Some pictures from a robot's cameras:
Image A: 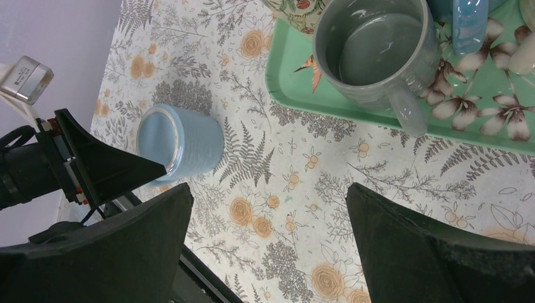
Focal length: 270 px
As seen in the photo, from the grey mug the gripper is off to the left.
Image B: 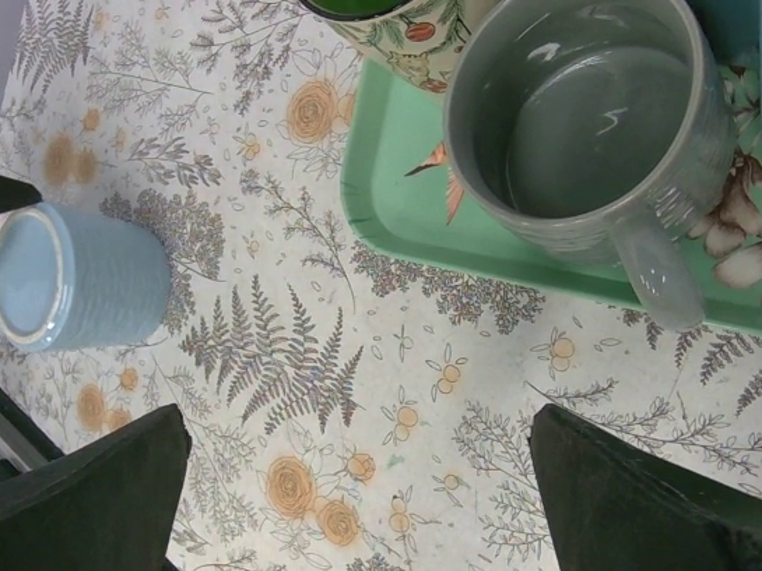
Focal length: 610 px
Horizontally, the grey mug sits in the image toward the right.
